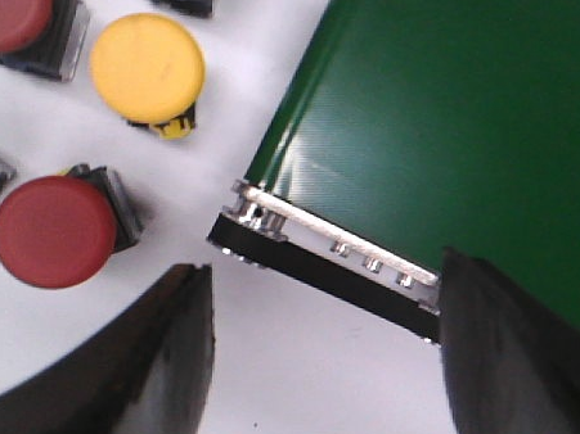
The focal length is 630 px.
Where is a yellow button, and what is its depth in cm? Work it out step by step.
Location: (145, 57)
Opposite edges: (107, 27), (187, 107)
Apparent size = sqrt((187 - 107)^2 + (107 - 27)^2) = 113 px
True size: about 3.8 cm
Depth = focal length * true size / apparent size = 630 * 3.8 / 113 = 21.2 cm
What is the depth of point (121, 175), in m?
0.285
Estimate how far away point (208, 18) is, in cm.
29.1
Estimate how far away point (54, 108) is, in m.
0.282
